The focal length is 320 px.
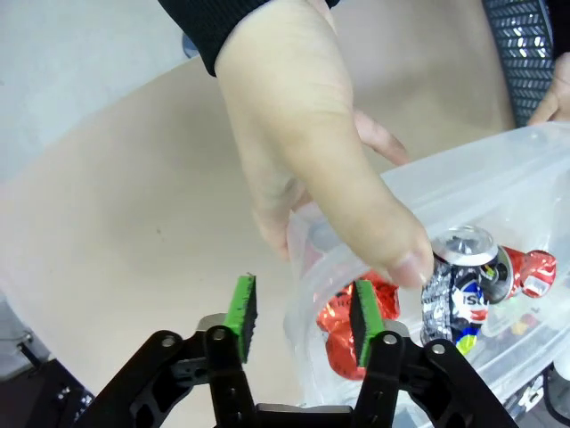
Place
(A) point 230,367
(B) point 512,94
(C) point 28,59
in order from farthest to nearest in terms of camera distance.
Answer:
(B) point 512,94, (C) point 28,59, (A) point 230,367

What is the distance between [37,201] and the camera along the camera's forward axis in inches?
13.91

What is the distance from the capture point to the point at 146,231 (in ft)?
1.31

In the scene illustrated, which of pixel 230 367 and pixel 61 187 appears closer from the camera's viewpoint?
pixel 230 367

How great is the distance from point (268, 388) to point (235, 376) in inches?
20.39

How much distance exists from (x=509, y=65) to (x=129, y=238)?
631mm

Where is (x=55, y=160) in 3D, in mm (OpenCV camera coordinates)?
(-300, -77, 344)

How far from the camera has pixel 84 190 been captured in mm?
365

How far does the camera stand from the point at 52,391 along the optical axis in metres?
1.11

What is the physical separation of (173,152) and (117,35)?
0.17 metres

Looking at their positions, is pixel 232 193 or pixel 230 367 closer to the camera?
pixel 230 367

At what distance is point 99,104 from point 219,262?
26.3cm

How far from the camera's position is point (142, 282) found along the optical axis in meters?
0.42

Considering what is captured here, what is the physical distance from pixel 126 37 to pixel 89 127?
0.12 metres

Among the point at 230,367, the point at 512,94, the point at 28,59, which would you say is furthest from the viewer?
the point at 512,94

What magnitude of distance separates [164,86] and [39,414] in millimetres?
1546

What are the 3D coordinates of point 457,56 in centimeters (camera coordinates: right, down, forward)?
(26.2, -24.6, 39.9)

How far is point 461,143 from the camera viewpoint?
0.45 m

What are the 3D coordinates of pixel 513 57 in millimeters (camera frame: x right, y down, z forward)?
(355, -250, 367)

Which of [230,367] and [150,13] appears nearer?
[230,367]

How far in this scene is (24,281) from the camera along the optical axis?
1.256ft

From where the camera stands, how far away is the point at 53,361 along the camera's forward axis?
1272mm

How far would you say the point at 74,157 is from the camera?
1.146 ft
